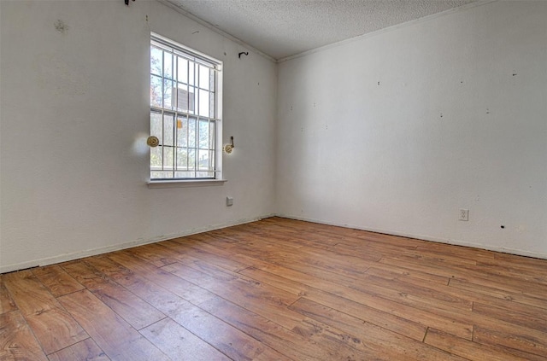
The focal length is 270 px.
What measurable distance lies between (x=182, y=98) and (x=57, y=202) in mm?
1625

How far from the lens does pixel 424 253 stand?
263 cm

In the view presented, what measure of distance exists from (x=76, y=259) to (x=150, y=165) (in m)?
1.06

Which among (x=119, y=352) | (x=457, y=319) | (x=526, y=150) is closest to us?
(x=119, y=352)

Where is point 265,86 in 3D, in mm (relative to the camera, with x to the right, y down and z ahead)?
(-126, -1458, 4172)

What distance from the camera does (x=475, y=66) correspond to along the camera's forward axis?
2.80 meters

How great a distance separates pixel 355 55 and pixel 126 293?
364 centimetres

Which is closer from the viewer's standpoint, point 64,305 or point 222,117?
point 64,305

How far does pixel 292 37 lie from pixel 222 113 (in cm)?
138

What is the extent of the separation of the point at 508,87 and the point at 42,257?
4433 mm

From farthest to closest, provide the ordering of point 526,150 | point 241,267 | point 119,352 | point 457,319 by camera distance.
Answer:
point 526,150, point 241,267, point 457,319, point 119,352

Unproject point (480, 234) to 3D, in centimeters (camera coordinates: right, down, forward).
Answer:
(216, 56, 280)

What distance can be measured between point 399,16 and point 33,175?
152 inches

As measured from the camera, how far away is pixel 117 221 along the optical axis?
2541mm

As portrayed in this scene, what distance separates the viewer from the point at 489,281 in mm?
1975

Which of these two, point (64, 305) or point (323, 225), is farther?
point (323, 225)

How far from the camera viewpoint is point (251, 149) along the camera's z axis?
13.0 ft

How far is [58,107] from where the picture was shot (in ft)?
7.06

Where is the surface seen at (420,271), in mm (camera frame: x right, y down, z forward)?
(1167, 728, 2143)

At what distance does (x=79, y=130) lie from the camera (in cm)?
227

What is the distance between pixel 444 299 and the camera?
167 cm

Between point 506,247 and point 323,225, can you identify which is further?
point 323,225

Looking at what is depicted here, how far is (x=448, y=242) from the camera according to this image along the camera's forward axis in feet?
9.74
